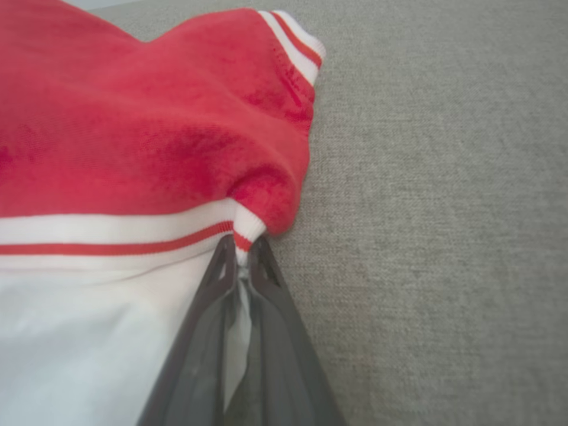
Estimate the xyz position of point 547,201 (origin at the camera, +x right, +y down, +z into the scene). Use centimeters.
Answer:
(8.7, -0.4, 10.2)

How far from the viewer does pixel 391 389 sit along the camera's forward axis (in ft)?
0.247

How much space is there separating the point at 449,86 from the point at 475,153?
40 mm

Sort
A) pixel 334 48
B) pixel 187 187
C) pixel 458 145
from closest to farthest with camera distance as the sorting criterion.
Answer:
pixel 187 187
pixel 458 145
pixel 334 48

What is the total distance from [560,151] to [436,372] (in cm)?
9.5

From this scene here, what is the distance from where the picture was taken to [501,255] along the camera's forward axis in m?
0.093

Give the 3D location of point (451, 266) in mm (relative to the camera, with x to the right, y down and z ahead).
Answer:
(51, 16, 92)

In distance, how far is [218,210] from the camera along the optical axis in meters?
0.100

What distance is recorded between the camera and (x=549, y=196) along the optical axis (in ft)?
0.337

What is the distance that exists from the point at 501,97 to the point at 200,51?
12.6cm

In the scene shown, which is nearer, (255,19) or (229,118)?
(229,118)

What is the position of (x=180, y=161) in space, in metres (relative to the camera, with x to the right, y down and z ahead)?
(-0.035, -0.017, 0.096)

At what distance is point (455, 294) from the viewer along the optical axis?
0.088m

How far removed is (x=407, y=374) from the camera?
3.03 inches

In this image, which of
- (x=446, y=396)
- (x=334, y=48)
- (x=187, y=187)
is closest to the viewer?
(x=446, y=396)

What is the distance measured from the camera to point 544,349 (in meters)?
0.079

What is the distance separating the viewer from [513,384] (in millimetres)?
75

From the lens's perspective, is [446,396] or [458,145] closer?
[446,396]

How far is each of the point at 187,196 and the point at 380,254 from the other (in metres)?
0.067

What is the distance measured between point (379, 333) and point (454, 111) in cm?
9.7

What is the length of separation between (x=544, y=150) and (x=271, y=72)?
0.106 metres

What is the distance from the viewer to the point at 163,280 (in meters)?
0.087

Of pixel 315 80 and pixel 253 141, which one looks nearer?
pixel 253 141
